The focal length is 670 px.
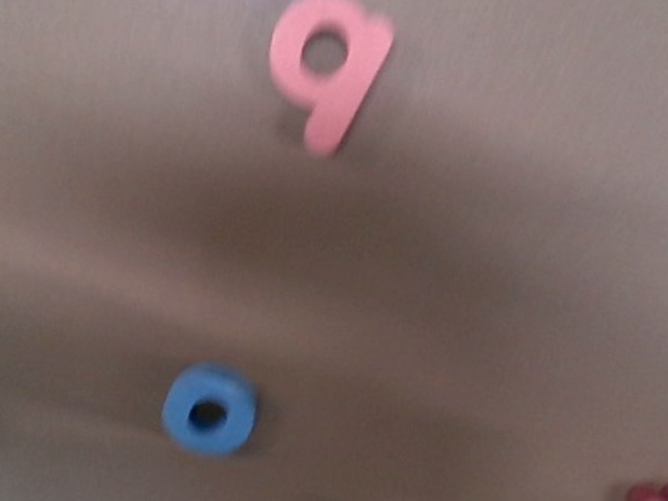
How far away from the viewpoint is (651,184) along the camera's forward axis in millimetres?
175

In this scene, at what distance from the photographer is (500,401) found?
19.2 centimetres

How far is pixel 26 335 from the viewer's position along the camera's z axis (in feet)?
0.58

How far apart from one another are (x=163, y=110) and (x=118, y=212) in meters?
0.03

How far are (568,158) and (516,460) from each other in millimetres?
89

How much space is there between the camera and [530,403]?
0.19 metres

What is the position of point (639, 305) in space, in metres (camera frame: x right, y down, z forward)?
(0.082, 0.015, 0.185)

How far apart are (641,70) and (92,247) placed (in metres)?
0.14

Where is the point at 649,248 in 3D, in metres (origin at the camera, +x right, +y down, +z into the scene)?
(0.083, 0.000, 0.181)

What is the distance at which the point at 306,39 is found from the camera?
0.15 meters

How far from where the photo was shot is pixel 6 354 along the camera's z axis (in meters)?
0.18

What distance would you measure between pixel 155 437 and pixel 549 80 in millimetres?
141

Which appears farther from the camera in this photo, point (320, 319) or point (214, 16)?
point (320, 319)

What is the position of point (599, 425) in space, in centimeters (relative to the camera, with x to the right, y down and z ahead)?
(7.7, 5.1, 19.6)

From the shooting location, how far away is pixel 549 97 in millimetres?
167

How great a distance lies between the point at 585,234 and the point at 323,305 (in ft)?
0.23

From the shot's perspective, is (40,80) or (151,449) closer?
(40,80)

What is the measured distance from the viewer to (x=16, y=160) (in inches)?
6.39

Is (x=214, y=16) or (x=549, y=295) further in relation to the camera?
(x=549, y=295)

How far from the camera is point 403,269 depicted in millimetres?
178

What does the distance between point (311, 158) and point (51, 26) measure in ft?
0.22
